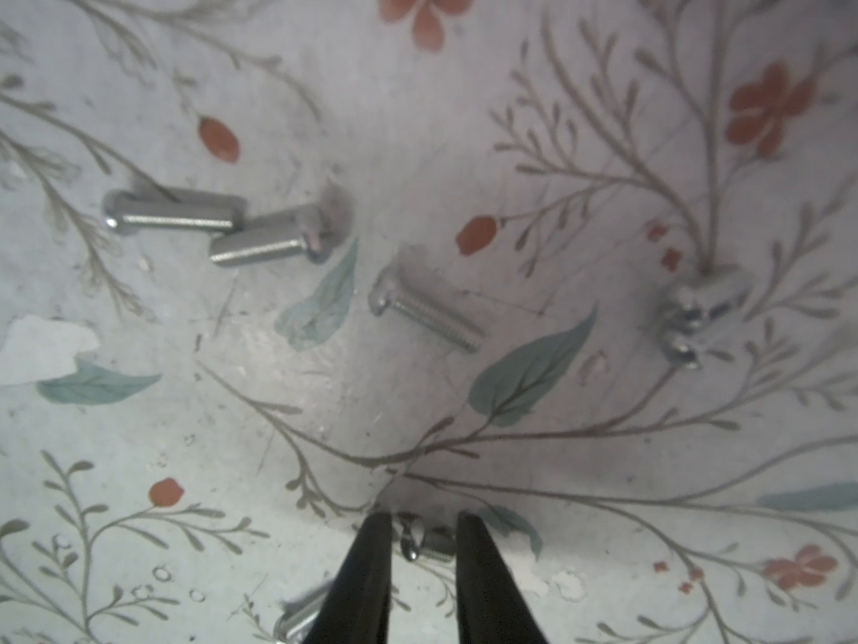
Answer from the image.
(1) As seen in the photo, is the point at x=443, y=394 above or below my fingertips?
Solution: In the photo, the point at x=443, y=394 is above the fingertips.
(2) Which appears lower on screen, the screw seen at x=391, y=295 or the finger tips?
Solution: In the photo, the finger tips appear lower than the screw seen at x=391, y=295.
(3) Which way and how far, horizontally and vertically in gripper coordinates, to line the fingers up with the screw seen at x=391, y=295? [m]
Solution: Go 0.007 metres left and 0.060 metres up.
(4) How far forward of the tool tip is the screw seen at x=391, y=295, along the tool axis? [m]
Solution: 0.006 metres or so.
